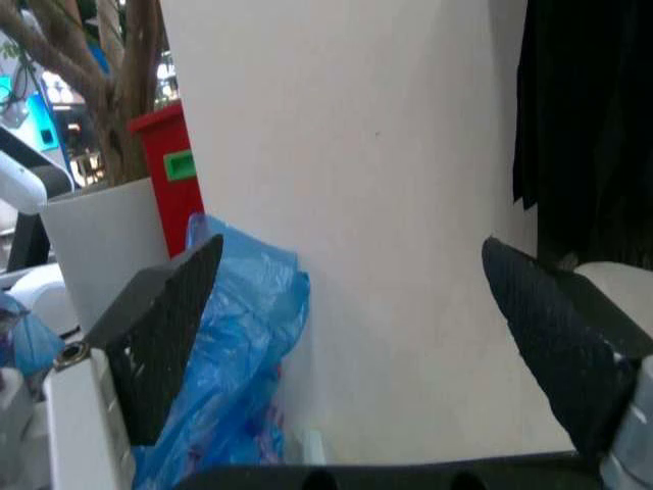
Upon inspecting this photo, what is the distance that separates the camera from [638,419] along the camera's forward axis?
0.069 m

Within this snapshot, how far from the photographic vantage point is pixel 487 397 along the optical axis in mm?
539

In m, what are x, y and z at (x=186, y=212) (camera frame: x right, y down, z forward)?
(-0.279, -0.054, 0.665)

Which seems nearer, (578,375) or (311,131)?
(578,375)

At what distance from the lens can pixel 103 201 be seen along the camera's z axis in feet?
2.325

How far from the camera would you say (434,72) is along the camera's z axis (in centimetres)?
43.2

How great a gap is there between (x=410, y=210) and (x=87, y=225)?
0.681m

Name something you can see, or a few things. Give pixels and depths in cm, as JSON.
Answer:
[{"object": "white planter", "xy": [112, 246], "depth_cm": 72.3}]

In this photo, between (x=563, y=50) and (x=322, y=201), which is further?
(x=322, y=201)

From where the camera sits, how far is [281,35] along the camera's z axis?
1.431 ft

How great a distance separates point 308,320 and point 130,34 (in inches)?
26.88

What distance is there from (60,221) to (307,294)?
0.594 m

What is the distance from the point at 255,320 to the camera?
43.6cm

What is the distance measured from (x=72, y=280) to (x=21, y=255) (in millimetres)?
979

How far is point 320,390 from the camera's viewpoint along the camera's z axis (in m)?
0.564

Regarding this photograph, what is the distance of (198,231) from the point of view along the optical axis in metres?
0.491

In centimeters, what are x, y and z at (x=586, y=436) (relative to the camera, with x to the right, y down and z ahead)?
(6.2, 3.4, 7.9)

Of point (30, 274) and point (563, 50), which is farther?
point (30, 274)
